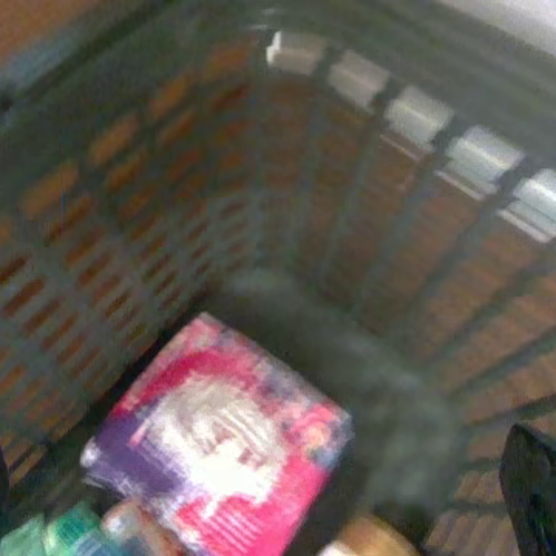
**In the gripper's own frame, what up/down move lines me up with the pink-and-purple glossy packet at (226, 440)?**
Move 15.3 cm down.

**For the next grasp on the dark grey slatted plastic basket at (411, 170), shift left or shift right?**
Right, that's it.

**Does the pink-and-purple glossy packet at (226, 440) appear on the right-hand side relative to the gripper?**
Nope

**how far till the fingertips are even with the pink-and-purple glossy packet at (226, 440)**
Approx. 16.3 cm.

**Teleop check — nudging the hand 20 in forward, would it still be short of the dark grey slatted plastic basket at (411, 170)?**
Nope

